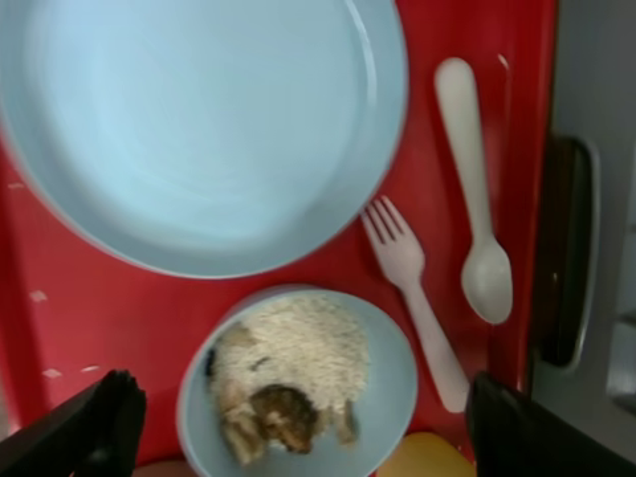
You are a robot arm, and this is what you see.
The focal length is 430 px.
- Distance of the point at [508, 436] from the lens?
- 7.7 cm
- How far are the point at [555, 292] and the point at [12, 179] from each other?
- 33.0 cm
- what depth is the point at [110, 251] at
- 19.7 cm
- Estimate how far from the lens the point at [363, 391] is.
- 24.7 cm
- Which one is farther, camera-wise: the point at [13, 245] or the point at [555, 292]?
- the point at [555, 292]
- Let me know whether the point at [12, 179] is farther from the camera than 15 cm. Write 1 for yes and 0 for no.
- 1
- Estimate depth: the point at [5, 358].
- 20.1 cm
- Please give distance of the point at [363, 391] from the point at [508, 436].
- 17.8 cm
